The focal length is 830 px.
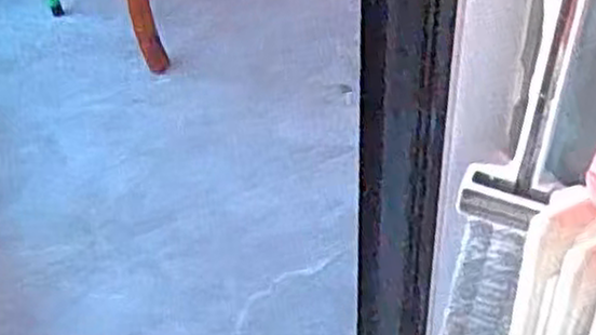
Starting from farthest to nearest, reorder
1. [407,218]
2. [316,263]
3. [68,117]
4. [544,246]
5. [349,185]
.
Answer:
[68,117] → [349,185] → [316,263] → [407,218] → [544,246]

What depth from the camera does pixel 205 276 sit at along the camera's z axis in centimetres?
185.6

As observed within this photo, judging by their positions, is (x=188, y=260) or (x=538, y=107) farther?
(x=188, y=260)

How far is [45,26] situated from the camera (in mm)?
2351

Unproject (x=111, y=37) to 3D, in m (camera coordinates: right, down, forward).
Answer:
(-0.539, -0.376, 2.384)

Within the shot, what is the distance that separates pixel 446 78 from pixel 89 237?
115.8cm

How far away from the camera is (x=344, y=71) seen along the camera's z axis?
2.26 metres

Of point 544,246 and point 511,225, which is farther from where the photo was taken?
point 511,225

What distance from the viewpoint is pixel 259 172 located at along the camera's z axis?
2.10m

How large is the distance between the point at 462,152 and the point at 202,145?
3.998ft

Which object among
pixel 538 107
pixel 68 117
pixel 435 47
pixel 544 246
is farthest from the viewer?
pixel 68 117

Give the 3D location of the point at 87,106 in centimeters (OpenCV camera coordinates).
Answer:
(-57.7, -16.8, 227.3)

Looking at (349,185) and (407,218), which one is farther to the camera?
(349,185)

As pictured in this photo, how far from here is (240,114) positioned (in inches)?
88.48

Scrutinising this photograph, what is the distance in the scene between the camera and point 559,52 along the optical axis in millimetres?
834

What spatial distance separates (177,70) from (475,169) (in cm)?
155.9

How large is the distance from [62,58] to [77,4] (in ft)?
0.59

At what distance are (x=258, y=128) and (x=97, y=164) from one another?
0.43 m

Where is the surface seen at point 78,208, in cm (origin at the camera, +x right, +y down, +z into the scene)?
(-52.0, 9.5, 196.8)

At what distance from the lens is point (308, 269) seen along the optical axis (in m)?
1.82

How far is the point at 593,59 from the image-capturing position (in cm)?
82.0

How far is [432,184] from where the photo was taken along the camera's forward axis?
1129mm

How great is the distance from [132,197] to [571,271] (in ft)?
4.67
